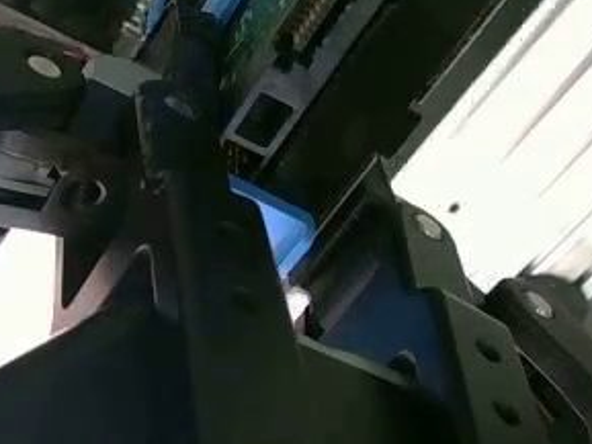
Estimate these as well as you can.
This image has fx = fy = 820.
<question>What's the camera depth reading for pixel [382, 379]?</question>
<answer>Around 9.4 cm</answer>
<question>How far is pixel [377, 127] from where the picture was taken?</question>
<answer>Around 12.4 cm</answer>
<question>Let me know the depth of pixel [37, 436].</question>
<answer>Around 6.7 cm</answer>
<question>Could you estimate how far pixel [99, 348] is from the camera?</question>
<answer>Around 7.7 cm</answer>
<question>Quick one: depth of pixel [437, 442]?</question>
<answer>Around 8.8 cm</answer>
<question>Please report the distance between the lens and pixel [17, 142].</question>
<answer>Around 10.0 cm</answer>
